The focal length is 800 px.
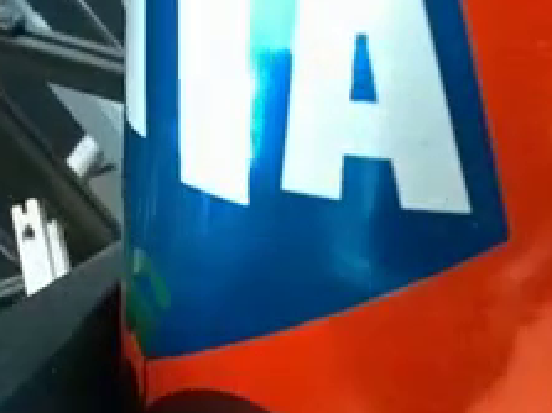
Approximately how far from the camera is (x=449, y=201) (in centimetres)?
6.1

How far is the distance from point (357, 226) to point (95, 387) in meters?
0.038

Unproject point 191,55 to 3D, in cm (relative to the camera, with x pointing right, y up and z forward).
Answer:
(-0.7, 1.2, 6.5)

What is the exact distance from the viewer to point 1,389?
68mm

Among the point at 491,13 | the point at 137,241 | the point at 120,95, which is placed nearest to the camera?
the point at 491,13

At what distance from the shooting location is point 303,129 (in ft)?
0.202

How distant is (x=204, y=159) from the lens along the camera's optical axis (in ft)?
0.220

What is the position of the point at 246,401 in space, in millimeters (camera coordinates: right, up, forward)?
(-2, -17, 72)

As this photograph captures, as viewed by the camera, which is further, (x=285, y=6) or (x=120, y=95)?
(x=120, y=95)

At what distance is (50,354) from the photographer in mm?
75

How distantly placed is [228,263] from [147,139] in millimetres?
14

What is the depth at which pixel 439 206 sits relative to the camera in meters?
0.061

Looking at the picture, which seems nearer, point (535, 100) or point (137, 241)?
point (535, 100)

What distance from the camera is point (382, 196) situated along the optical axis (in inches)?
2.41

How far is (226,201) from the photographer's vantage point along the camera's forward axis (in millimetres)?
67

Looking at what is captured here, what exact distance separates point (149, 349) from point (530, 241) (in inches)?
1.48

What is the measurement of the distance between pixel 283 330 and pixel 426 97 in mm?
23

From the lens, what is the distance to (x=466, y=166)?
2.34 inches

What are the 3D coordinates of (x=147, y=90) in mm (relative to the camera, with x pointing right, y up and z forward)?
(-11, 10, 71)

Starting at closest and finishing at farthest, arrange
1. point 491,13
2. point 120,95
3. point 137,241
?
point 491,13 → point 137,241 → point 120,95

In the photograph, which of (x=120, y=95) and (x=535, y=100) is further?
(x=120, y=95)
